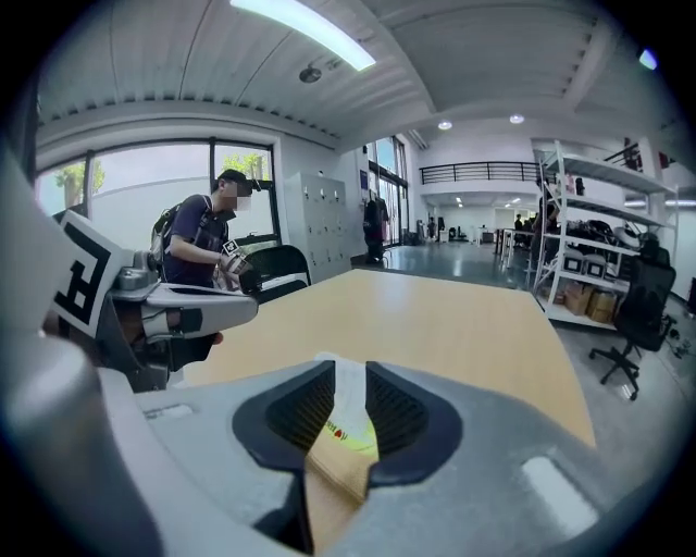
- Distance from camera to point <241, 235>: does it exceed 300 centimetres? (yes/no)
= No
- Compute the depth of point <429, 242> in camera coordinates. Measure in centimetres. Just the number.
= 485.0
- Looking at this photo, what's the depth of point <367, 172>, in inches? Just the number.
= 132.0
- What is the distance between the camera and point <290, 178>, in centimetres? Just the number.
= 185.6
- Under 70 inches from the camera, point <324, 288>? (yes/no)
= Yes
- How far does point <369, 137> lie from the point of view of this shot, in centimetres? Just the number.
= 214.8
